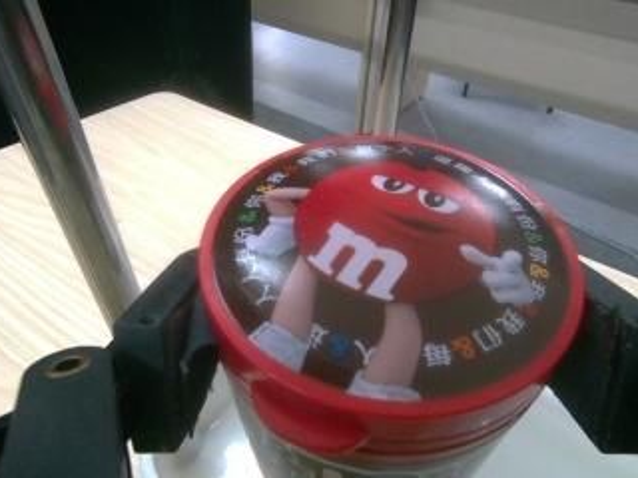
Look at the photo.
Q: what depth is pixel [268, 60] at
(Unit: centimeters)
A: 239.3
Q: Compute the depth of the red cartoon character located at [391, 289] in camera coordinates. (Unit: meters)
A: 0.069
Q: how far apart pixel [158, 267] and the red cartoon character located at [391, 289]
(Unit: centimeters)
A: 30.1
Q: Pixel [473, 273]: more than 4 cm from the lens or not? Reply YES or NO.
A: YES.
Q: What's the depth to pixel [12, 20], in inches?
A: 3.2
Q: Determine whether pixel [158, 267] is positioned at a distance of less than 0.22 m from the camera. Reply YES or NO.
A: NO.
